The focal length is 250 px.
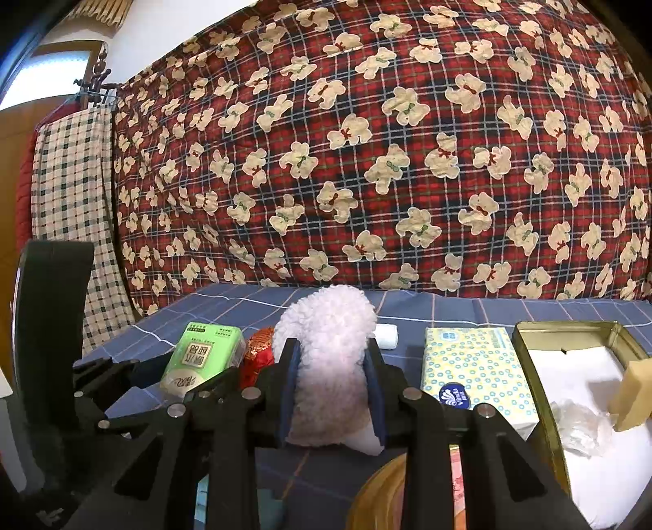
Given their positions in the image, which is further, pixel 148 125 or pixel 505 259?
pixel 148 125

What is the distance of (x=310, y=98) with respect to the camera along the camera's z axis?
0.359 m

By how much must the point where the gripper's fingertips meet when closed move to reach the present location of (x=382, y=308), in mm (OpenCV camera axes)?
(87, 10, 277)

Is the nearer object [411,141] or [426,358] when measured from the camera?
[426,358]

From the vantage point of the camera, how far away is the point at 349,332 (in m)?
0.110

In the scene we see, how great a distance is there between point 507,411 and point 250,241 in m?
0.519

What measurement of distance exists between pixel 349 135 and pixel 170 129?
502 mm

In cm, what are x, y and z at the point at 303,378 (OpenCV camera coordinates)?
(-1.1, 4.1, 10.0)

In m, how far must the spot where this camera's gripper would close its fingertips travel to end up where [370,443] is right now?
0.087

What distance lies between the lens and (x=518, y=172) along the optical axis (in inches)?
11.73

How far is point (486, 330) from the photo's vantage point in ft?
0.702

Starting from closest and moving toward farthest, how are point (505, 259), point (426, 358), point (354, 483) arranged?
point (354, 483) < point (426, 358) < point (505, 259)

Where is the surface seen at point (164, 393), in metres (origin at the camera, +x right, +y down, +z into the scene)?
(-0.117, 0.079, 0.135)

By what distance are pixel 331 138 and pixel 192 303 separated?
0.437 metres

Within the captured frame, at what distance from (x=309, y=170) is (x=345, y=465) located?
1.376 feet

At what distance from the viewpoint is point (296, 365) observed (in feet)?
0.336

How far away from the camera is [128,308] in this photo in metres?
0.732

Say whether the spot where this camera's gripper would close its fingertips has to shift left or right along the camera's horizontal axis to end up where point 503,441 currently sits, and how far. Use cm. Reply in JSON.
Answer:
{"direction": "right", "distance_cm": 5.2}

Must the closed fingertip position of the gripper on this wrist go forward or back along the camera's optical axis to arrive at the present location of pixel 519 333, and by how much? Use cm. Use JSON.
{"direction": "forward", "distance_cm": 7.2}

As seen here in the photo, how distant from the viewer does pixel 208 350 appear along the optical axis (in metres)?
0.162

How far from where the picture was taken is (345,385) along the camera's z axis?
0.096m

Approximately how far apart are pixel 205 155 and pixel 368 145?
1.204 feet

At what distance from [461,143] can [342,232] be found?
262mm

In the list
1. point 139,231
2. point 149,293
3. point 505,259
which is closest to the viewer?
point 505,259

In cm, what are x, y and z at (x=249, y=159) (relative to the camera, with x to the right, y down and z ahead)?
(-16.0, -24.3, 44.0)

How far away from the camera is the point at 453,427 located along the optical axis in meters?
0.063

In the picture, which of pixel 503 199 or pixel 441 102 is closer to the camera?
pixel 441 102
